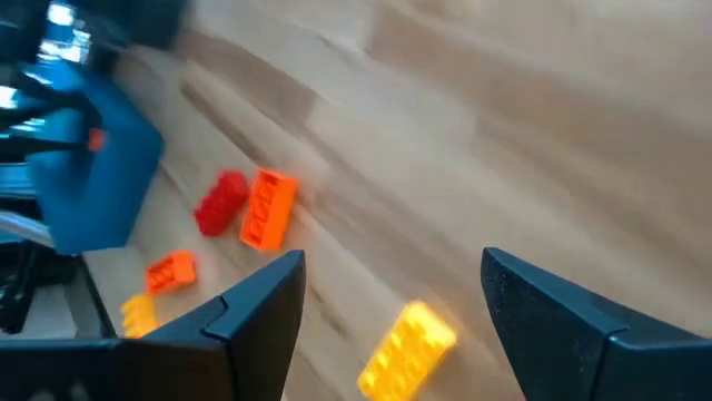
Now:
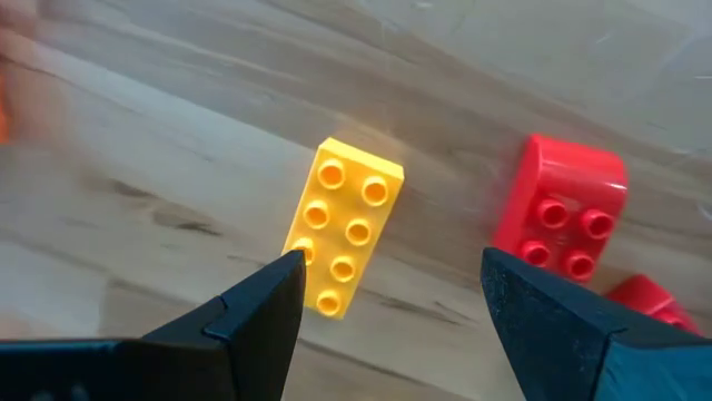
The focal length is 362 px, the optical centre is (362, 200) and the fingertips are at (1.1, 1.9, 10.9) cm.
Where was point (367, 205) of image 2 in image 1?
[420, 354]
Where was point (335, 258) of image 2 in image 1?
[395, 380]
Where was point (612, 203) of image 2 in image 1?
out of view
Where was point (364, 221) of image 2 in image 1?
[416, 363]
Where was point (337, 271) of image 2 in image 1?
[394, 389]
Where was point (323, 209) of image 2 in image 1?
[396, 345]
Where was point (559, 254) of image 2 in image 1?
out of view
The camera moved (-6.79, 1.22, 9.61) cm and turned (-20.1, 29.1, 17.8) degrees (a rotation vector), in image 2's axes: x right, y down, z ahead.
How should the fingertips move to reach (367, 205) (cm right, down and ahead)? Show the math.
In image 1: (420, 354)
Lens distortion: small
Without the rotation = (420, 354) rotated by (20.1, -29.1, -17.8) degrees = (258, 225)
Disparity in x = 258 - 367 = -109 px
Pixels from centre = 258 - 362 = -104 px
Depth = (focal length * move right - pixels from centre * move ahead) / disparity = (362 * (-6.79) - (-104) * 9.61) / (-109) = (-2457.98 - (-999.44)) / (-109) = -1458.54 / (-109) = 13.4 cm
Right of the camera = (x - centre x) * depth / focal length = (367 - 362) * 13.4 / 362 = 0.2 cm
Down from the camera = (y - centre y) * depth / focal length = (205 - 200) * 13.4 / 362 = 0.2 cm
Offset = (right, down, depth) - fingertips = (0.2, 0.2, 13.4) - (1.1, 1.9, 10.9) = (-0.9, -1.7, 2.5) cm
Would closing now pinch that exact spot? no
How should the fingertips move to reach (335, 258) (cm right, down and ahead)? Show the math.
In image 1: (395, 380)
Lens distortion: small
Without the rotation = (395, 380) rotated by (20.1, -29.1, -17.8) degrees = (243, 256)
Disparity in x = 243 - 335 = -92 px
Pixels from centre = 243 - 362 = -119 px
Depth = (focal length * move right - pixels from centre * move ahead) / disparity = (362 * (-6.79) - (-119) * 9.61) / (-92) = (-2457.98 - (-1143.59)) / (-92) = -1314.39 / (-92) = 14.3 cm
Right of the camera = (x - centre x) * depth / focal length = (335 - 362) * 14.3 / 362 = -1.1 cm
Down from the camera = (y - centre y) * depth / focal length = (258 - 200) * 14.3 / 362 = 2.3 cm
Offset = (right, down, depth) - fingertips = (-1.1, 2.3, 14.3) - (1.1, 1.9, 10.9) = (-2.2, 0.4, 3.4) cm
Would closing now pinch that exact spot? no
